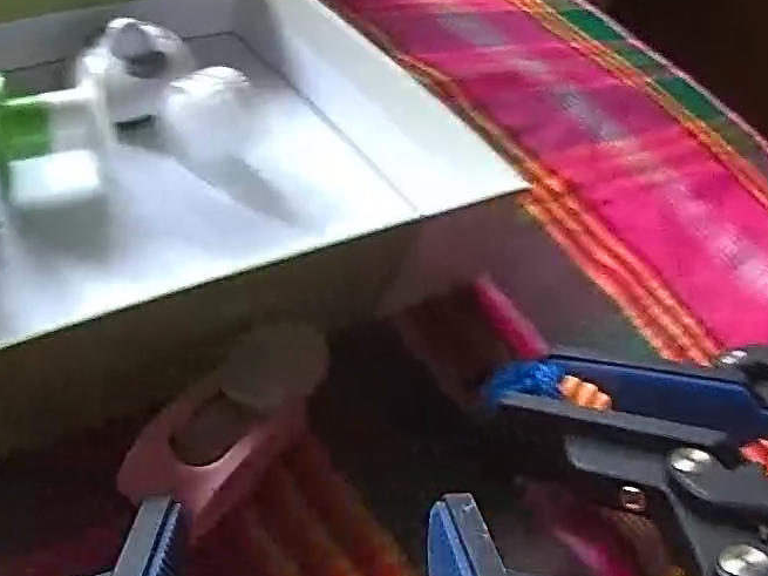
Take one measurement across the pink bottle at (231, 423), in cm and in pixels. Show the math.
Actual size ≈ 2.1 cm
Endpoints: (193, 385), (270, 462)
Size in the image = sqrt((270 - 193)^2 + (462 - 385)^2) = 109 px
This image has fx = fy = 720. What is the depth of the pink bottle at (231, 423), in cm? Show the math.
Distance = focal length * actual size / size in the image = 720 * 2.1 / 109 = 13.9 cm
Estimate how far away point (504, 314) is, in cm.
19.6
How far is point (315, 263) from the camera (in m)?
0.146
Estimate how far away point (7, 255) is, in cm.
17.1
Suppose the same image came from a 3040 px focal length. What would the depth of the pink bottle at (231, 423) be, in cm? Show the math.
Distance = focal length * actual size / size in the image = 3040 * 2.1 / 109 = 58.6 cm
